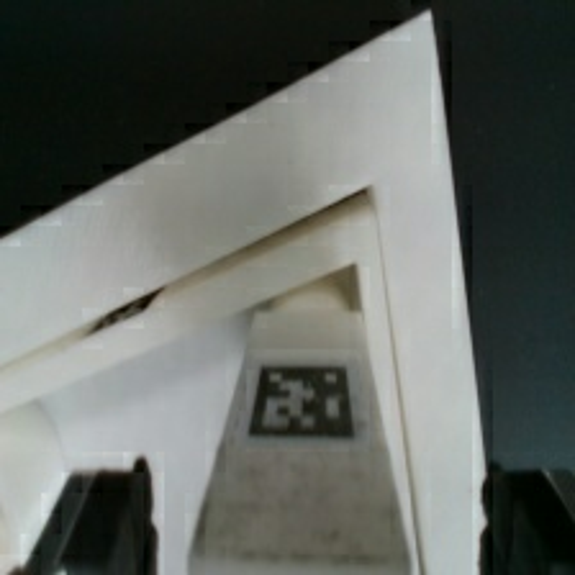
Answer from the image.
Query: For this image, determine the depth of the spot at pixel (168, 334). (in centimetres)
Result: 12.1 cm
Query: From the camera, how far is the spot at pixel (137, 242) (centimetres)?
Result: 11.8 cm
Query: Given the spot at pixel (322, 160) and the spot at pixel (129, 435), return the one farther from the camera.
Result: The spot at pixel (129, 435)
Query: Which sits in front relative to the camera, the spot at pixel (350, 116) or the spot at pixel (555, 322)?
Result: The spot at pixel (350, 116)
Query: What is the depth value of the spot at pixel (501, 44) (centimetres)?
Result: 13.0 cm
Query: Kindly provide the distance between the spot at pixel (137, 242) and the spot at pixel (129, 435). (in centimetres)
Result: 5.7 cm
